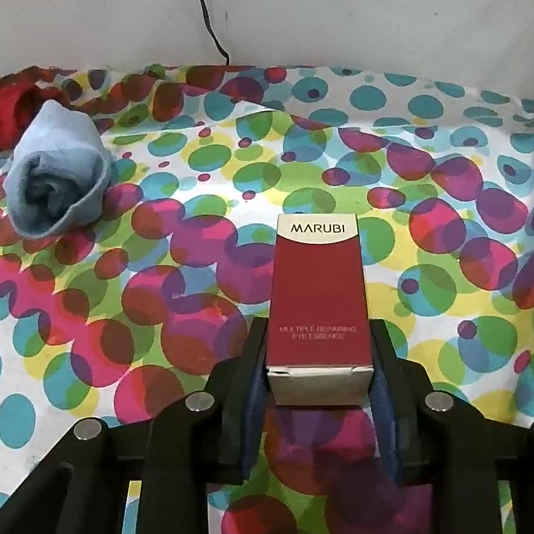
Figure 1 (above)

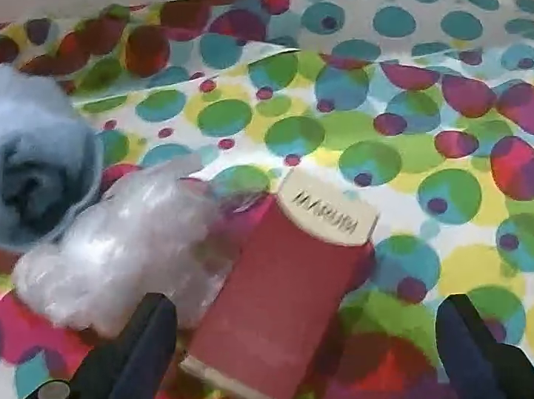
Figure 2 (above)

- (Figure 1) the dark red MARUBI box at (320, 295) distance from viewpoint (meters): 0.11
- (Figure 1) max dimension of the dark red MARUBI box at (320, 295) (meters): 0.06
